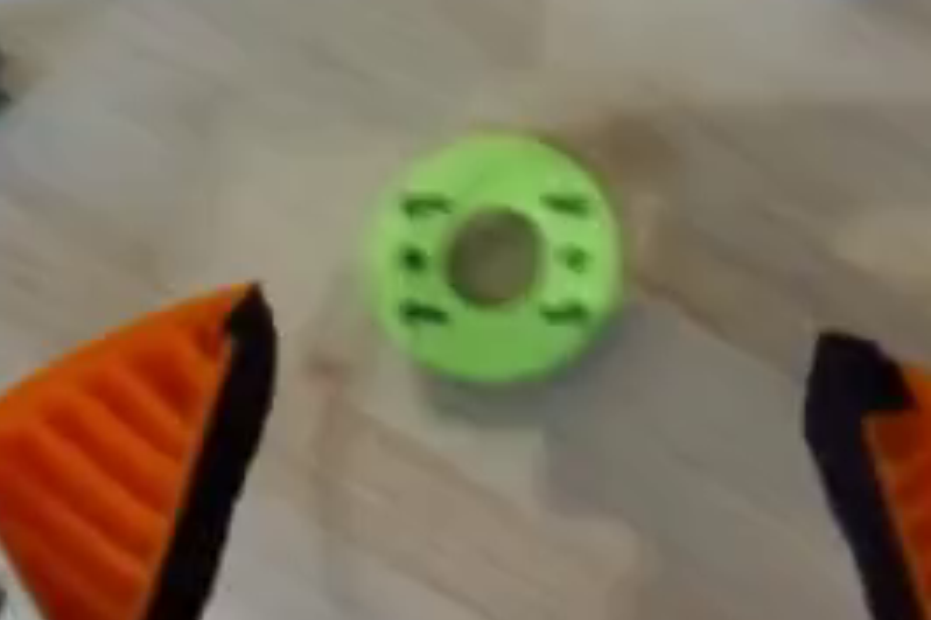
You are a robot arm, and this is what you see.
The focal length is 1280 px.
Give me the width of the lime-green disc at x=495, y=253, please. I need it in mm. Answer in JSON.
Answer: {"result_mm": 87}
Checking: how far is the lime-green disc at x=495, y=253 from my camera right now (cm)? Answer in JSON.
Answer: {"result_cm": 46.3}
